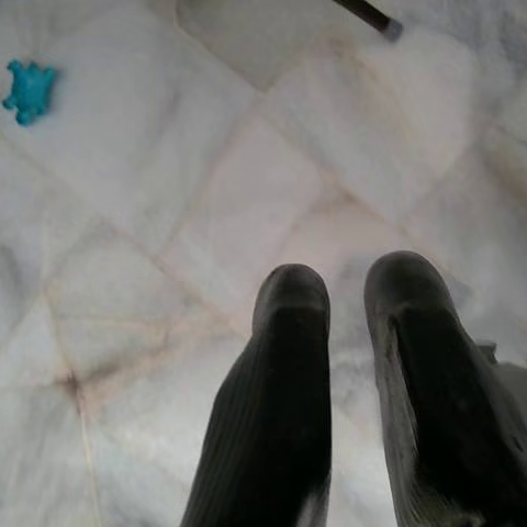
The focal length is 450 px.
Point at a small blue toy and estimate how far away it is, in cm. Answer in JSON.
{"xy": [32, 85], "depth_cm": 64.9}
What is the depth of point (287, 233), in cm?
64.6
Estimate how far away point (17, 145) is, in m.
0.672
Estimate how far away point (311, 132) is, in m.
0.641
